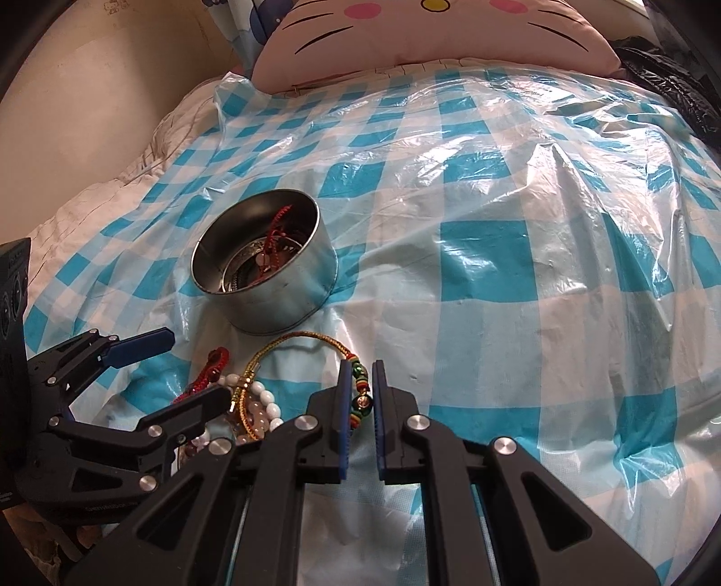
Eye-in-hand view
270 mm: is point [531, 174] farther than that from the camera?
No
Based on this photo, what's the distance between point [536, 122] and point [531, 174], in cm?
11.5 cm
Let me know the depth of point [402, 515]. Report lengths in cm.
8.4 cm
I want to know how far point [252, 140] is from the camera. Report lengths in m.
0.469 m
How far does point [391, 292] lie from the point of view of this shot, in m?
0.163 m
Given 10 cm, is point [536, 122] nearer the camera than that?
No
